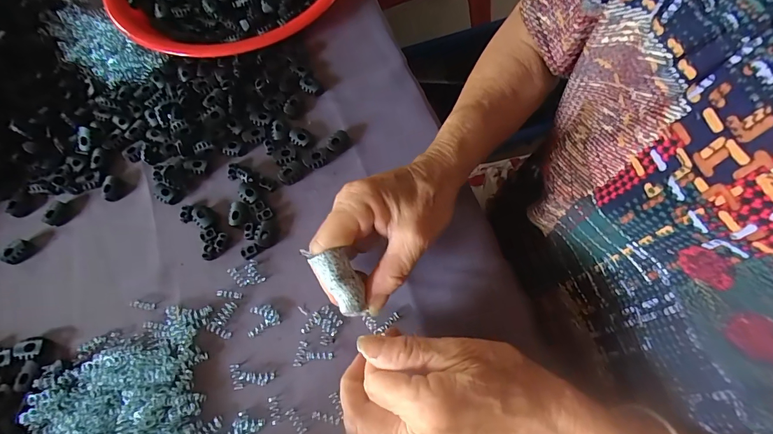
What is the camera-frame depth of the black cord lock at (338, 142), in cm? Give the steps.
Edge pixels: (327, 149), (348, 134)
Physical size across the line of sight ≈ 2.3 cm
Size in the image = sqrt((348 - 327)^2 + (149 - 134)^2) = 26 px
Focal length ≈ 390 px
Distance = focal length * physical size / size in the image = 390 * 2.3 / 26 = 34.5 cm
